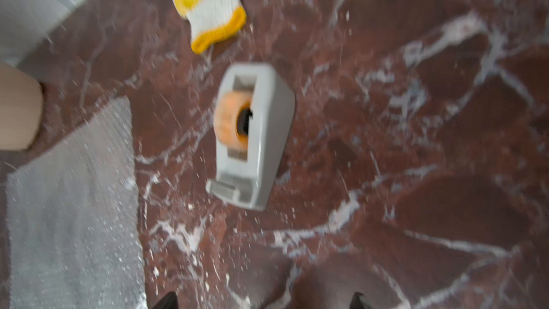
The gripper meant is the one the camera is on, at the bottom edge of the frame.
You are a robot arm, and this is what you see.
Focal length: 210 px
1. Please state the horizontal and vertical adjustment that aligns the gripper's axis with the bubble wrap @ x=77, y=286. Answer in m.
Shift 0.30 meters to the left and 0.20 meters down.
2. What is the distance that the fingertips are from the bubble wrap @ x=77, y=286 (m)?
Looks like 0.40 meters.
